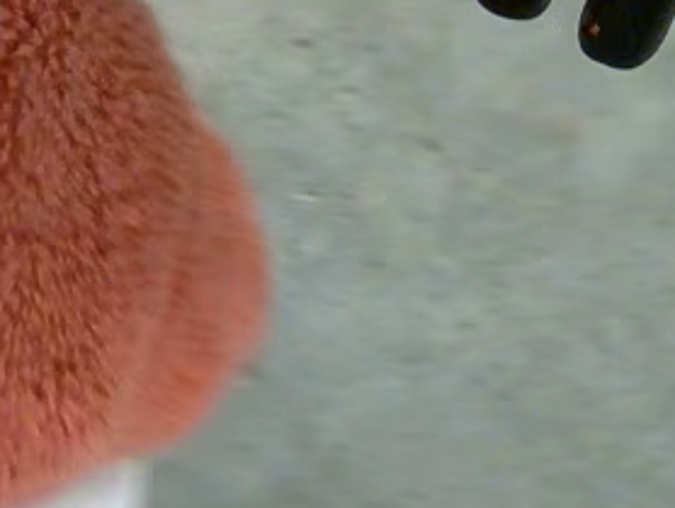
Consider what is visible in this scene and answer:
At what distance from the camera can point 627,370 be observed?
0.600 metres

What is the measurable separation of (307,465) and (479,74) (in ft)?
0.865

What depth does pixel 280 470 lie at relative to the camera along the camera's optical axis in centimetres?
60.9

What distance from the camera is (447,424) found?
0.605 m

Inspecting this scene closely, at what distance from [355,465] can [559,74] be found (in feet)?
0.877

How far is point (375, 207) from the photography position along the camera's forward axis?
1.774 ft

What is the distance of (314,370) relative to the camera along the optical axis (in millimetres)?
581

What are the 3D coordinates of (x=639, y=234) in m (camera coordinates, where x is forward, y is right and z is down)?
(0.563, 0.169, -0.011)

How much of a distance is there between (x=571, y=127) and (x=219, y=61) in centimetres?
19.2

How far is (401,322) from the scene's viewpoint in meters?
0.573

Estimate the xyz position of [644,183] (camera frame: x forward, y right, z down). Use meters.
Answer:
(0.550, 0.167, -0.038)

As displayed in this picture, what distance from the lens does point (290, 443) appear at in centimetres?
60.1

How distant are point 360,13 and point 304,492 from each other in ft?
0.997

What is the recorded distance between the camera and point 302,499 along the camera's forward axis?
2.034 ft

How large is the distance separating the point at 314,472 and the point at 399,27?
28.2 cm

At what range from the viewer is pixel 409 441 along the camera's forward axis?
0.608 meters

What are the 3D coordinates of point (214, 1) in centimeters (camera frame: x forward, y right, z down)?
(48.6, -6.3, -12.8)
